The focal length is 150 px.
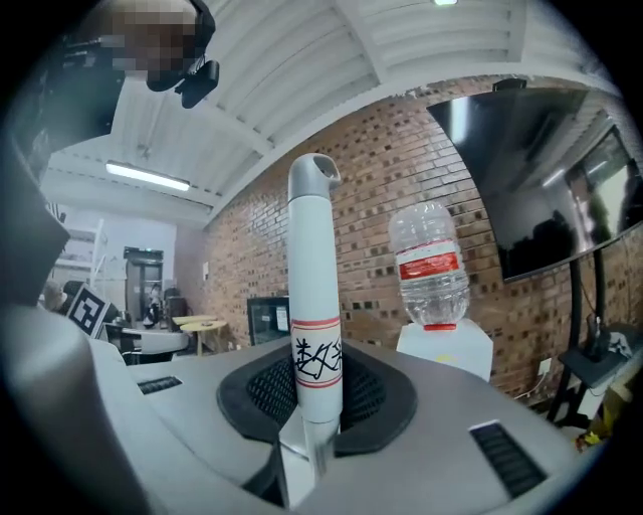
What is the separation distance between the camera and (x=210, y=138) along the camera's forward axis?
1.46 meters

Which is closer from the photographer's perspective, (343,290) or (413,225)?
(413,225)

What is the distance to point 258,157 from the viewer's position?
1.97 m

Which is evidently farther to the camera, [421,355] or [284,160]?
[284,160]

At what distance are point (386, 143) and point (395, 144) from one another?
7.0 centimetres

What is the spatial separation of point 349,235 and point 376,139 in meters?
0.81

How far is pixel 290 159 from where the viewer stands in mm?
1482

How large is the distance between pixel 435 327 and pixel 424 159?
99.2 cm

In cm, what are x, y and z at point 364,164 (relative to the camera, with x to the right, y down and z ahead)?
(31.0, -68.4, 102.0)

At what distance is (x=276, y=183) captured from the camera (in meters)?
1.55

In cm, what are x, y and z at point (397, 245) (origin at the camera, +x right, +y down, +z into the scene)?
(29.3, -3.8, 56.1)

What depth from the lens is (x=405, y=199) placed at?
0.85 metres

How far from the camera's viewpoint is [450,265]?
1.343 feet

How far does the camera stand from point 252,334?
82.1 cm

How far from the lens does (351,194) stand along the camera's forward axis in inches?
41.52

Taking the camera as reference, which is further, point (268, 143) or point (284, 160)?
point (268, 143)

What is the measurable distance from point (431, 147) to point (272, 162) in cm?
167.7
